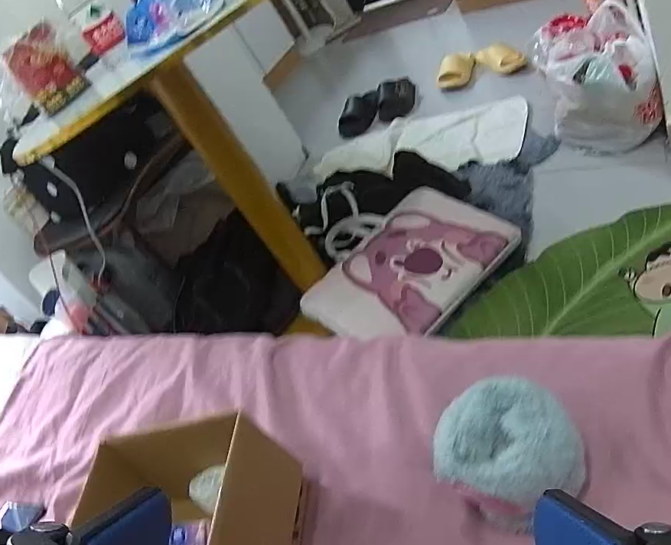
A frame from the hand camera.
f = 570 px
Depth reading at the yellow-legged round table @ (180, 50) in mm?
Answer: 649 mm
Assess if the cardboard box @ (256, 539) is at a larger distance from the camera than the pink bear bag @ (410, 263).
Answer: no
Find the distance between point (253, 347) and the camera. Report lengths in mm.
Answer: 535 mm
Tell me how far into the scene point (457, 110) sits, measured from the camera. Report lengths in mm.
Answer: 1649 mm
At what distance from the camera does point (385, 162) appear in mm?
Answer: 1585 mm
Is the separation between the green leaf mat @ (640, 272) and the camera under 630 mm?
Answer: no
is the camera less than 1200 mm away from point (278, 183)
Answer: no
